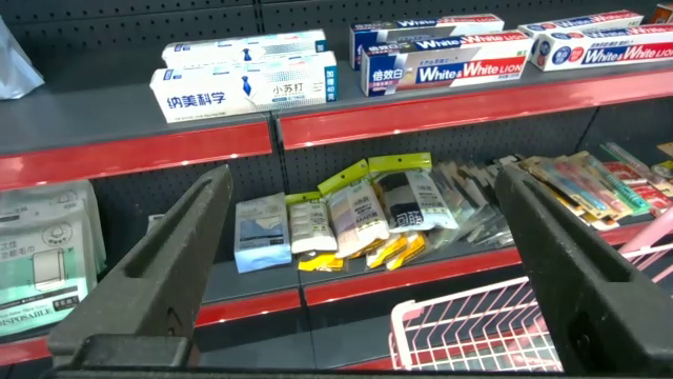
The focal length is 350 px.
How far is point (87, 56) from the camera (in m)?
0.58
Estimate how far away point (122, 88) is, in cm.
50.0
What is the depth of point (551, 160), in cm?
94.0
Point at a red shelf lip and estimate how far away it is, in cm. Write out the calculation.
Location: (313, 130)
Opposite edges: (476, 92), (480, 123)
Size in the image = sqrt((480 - 476)^2 + (123 - 92)^2) = 31 px
Physical size ≈ 4.0 cm
Depth = focal length * physical size / size in the image = 350 * 4.0 / 31 = 45.2 cm
